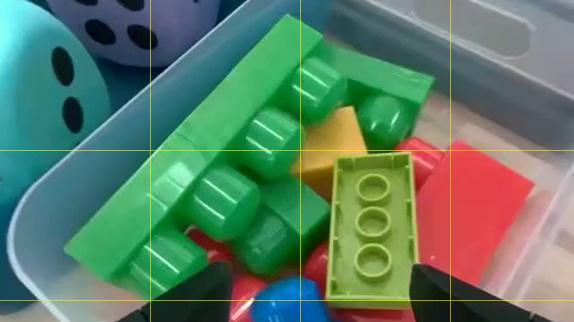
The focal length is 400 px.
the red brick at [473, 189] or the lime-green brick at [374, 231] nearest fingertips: The lime-green brick
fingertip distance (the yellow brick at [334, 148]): 8.5 cm
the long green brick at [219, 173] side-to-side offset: Left by 3.5 cm
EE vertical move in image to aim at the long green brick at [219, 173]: Up
